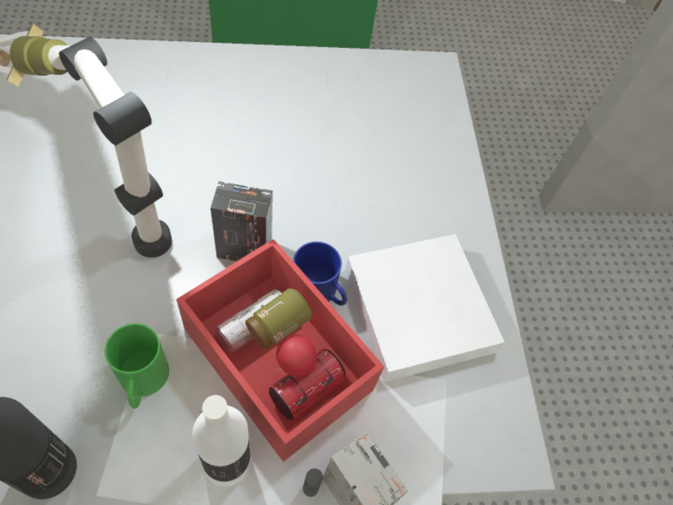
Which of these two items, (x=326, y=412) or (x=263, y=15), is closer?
(x=326, y=412)

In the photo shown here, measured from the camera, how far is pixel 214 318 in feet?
3.75

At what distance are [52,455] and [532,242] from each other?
1934mm

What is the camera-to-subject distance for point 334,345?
1.11 meters

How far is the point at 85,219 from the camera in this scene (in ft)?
4.02

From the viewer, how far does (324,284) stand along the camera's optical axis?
3.636 feet

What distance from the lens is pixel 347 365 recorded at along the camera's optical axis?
111.4cm

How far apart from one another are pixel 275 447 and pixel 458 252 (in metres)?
0.51

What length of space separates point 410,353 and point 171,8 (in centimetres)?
238.0

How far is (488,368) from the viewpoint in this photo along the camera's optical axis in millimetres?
1149

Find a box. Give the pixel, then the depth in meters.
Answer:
(421, 306), 1.142 meters

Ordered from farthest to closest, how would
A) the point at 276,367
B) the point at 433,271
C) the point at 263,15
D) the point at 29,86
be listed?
the point at 263,15
the point at 29,86
the point at 433,271
the point at 276,367

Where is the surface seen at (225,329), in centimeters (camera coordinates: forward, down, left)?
(107.6, 13.4, 19.2)

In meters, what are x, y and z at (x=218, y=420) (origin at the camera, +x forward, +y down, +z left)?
(0.760, 0.206, 0.145)

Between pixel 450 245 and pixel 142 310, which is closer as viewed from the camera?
pixel 142 310

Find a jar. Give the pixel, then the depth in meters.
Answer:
(278, 318), 1.002 meters

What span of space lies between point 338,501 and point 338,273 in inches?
14.94

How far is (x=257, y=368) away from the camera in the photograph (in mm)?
1101

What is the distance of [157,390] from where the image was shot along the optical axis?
3.493ft
